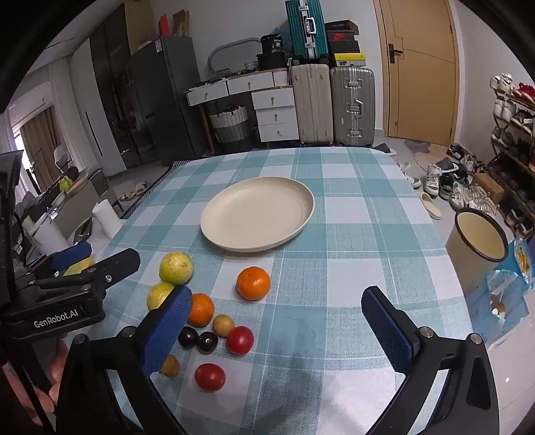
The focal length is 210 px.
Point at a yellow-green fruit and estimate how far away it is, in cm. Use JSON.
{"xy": [175, 266], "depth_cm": 24.7}
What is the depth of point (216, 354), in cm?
19.3
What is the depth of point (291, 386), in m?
0.159
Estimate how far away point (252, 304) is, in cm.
23.6
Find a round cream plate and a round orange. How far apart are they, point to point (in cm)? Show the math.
Round cream plate: pixel (259, 213), depth: about 35.8 cm
Round orange: pixel (253, 281), depth: about 22.8 cm
Offset in the image plane: about 8.8 cm
Depth offset = 35.8 - 22.8 = 13.0 cm
Straight-line distance = sqrt(offset in the image plane^2 + depth offset^2) = sqrt(8.8^2 + 13.0^2) = 15.7 cm
